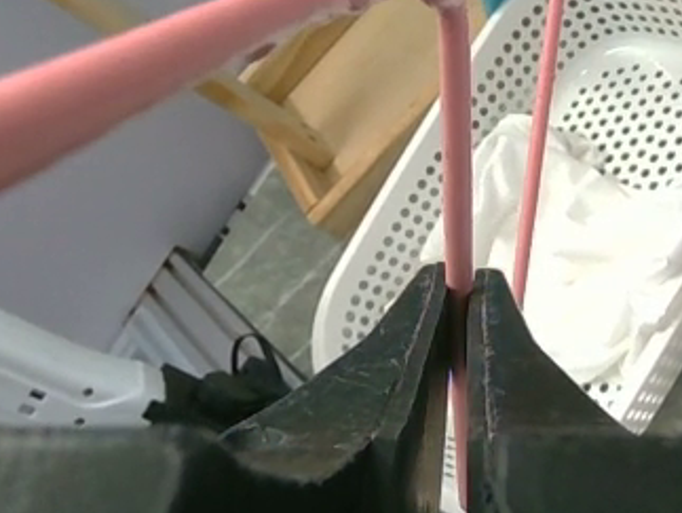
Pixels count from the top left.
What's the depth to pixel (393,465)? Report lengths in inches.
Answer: 2.7
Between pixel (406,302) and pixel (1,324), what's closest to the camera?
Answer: pixel (406,302)
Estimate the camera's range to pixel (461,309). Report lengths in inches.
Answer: 5.1
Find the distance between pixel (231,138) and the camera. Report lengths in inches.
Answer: 34.0
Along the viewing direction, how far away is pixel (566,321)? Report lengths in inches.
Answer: 19.5
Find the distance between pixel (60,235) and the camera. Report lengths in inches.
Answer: 32.3
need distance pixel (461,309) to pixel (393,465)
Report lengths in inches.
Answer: 2.4
